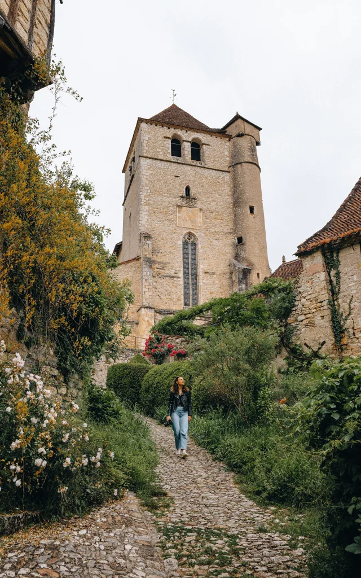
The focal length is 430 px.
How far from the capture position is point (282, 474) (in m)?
5.16

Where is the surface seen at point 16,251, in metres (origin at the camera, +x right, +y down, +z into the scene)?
(-1.97, -0.45, 5.15)

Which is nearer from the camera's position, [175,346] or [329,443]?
[329,443]

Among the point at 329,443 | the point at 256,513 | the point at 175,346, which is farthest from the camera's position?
the point at 175,346

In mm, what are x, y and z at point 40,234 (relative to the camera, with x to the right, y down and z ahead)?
(-1807, -702, 5520)

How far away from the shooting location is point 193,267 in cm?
2577

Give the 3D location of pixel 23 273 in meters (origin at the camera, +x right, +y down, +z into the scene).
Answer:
(-1.94, -0.19, 5.29)

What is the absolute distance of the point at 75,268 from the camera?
586 centimetres

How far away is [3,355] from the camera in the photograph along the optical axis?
4812 millimetres

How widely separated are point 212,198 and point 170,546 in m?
25.2

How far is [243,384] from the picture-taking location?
7777 millimetres

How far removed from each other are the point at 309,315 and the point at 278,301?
3.51 ft

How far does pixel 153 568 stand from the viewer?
3.35 m

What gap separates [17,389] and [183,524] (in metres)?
2.13

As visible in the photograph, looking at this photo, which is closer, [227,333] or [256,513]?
[256,513]

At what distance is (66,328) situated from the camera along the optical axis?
6.07m

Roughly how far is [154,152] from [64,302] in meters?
23.2

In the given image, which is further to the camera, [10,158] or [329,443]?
[10,158]

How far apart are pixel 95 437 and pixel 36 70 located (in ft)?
17.0

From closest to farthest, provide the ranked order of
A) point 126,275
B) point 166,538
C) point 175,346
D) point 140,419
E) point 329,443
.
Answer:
point 329,443 < point 166,538 < point 140,419 < point 175,346 < point 126,275

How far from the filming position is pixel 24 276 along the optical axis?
527cm

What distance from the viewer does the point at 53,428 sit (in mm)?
4230

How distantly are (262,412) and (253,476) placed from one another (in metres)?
2.10
